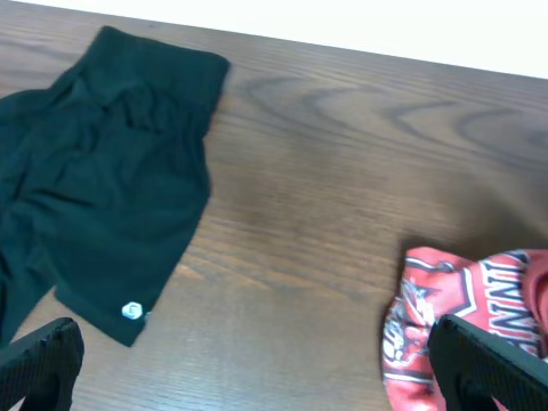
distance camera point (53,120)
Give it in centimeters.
~43.4cm

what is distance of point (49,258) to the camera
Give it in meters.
~0.373m

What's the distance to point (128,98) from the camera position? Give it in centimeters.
~44.5cm

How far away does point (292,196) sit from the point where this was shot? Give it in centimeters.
~44.7cm

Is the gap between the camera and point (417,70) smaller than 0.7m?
yes

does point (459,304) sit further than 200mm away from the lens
yes

